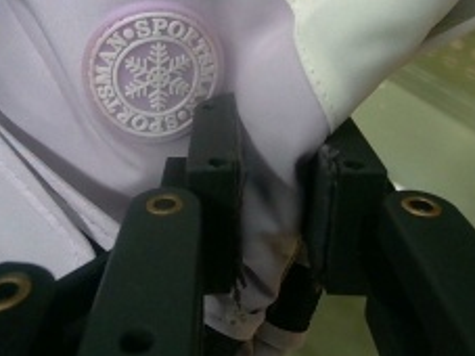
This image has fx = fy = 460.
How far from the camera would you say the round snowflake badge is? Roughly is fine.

91 millimetres.

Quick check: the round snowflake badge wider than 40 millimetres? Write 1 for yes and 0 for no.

0

